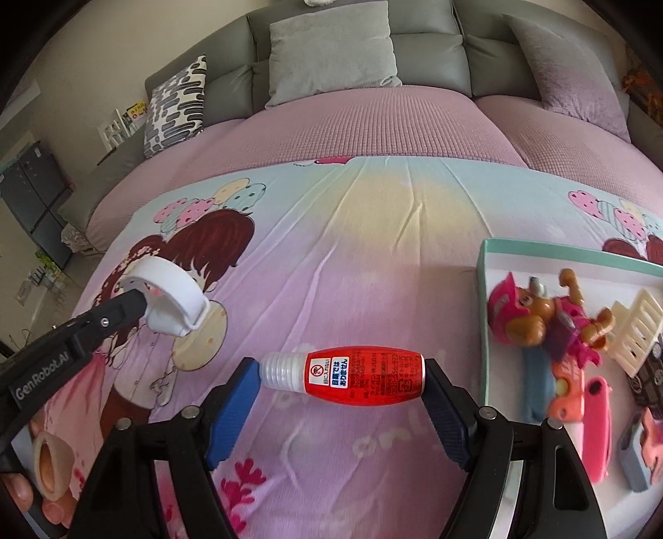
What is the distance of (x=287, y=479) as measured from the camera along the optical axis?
12.0 centimetres

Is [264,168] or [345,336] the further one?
[264,168]

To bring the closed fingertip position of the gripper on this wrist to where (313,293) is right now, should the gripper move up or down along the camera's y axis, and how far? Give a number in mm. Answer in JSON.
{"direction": "up", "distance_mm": 36}

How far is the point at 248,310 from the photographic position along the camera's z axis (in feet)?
0.634

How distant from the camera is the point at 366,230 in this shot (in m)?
0.211

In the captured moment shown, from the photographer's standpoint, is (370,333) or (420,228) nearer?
(370,333)

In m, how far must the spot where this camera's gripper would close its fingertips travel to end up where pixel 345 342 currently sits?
0.035

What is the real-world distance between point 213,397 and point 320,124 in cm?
48.2

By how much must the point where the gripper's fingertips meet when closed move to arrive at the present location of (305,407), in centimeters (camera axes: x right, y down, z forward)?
(-2.0, 3.4, 1.6)

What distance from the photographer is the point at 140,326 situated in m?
0.214

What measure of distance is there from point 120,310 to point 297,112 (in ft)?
1.904

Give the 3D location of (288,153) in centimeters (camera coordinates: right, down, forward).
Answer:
(-7.9, -23.0, 37.2)

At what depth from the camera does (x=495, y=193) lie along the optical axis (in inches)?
8.12

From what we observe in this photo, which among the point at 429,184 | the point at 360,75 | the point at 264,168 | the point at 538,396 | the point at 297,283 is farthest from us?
the point at 360,75

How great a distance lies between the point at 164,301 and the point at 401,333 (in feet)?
0.505

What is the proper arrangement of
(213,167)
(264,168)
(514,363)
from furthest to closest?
(213,167), (264,168), (514,363)

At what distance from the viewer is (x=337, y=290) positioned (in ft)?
0.609

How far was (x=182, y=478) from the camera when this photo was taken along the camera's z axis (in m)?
0.044

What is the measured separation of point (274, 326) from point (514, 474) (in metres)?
0.184

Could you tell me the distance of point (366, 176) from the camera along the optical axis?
10.18 inches

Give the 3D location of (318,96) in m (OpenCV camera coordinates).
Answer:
(-0.049, -0.527, 0.537)

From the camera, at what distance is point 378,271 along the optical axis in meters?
0.186

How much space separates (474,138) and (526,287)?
0.300 m

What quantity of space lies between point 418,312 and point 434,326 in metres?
0.015

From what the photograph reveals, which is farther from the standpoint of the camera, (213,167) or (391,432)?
(213,167)

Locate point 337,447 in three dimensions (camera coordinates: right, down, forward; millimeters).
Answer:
(1, 89, 128)

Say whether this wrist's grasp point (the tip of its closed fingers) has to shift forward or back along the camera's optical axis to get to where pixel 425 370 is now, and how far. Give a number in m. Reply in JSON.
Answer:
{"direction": "back", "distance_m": 0.027}
